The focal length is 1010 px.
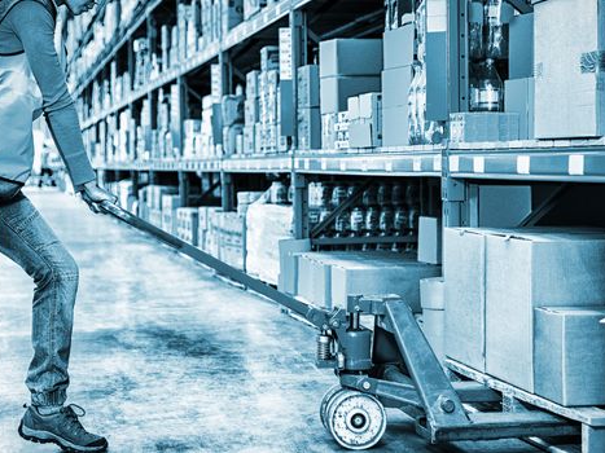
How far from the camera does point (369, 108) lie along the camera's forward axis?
4.95 metres

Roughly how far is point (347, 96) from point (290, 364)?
1.64 m

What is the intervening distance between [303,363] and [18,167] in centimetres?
213

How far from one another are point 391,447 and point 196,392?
111 cm

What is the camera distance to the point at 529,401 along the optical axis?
310 cm

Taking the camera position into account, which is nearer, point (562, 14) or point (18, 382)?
point (562, 14)

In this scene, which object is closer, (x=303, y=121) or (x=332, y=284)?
(x=332, y=284)

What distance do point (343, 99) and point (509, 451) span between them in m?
2.74

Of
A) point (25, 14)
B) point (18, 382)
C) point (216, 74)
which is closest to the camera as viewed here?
point (25, 14)

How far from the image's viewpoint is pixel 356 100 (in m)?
5.14

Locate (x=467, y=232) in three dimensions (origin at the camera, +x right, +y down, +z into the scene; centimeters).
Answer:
(57, 2, 353)

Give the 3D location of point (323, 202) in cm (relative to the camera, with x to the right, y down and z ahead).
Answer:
(13, -15, 644)

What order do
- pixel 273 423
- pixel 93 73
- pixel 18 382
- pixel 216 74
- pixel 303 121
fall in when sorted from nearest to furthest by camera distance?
pixel 273 423 → pixel 18 382 → pixel 303 121 → pixel 216 74 → pixel 93 73

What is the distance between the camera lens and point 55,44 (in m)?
3.02

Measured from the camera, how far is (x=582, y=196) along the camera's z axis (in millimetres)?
4900

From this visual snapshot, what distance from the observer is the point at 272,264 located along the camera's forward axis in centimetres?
662

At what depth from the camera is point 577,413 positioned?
2863 mm

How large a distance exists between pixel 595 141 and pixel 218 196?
9.96 meters

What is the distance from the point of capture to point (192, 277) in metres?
8.19

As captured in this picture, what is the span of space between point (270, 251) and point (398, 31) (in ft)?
8.11

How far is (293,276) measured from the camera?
5.99m

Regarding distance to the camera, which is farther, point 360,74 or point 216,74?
point 216,74

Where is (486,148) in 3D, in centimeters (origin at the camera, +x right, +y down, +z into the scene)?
(66, -28, 368)
